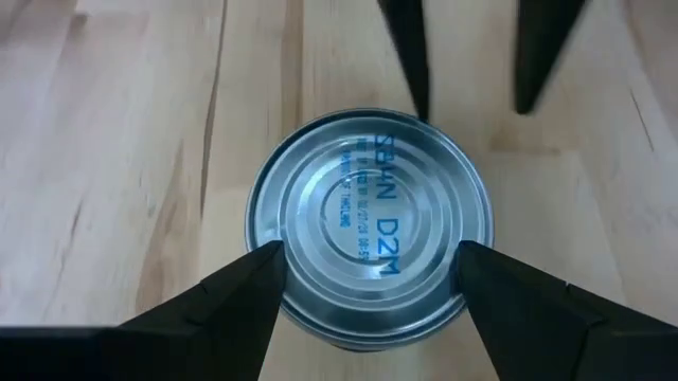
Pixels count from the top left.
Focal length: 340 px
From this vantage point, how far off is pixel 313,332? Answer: About 3.9 in.
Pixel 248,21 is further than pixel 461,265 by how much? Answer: About 2.5 in.
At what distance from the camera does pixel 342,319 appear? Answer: About 3.9 in.
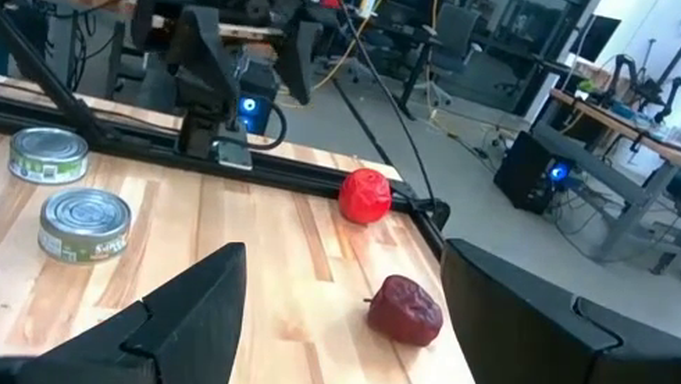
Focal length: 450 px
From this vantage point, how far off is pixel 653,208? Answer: About 125.3 in.
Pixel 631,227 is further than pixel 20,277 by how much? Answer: About 105.0 in.
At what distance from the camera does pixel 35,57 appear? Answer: About 20.8 in.
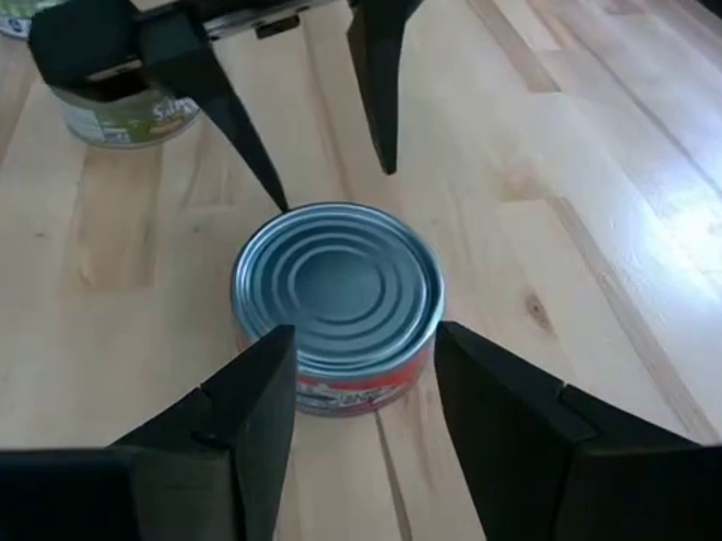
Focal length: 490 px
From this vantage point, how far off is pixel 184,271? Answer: About 8.9 in.
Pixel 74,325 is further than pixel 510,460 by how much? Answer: About 5.1 in.
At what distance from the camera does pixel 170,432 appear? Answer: About 2.4 in.
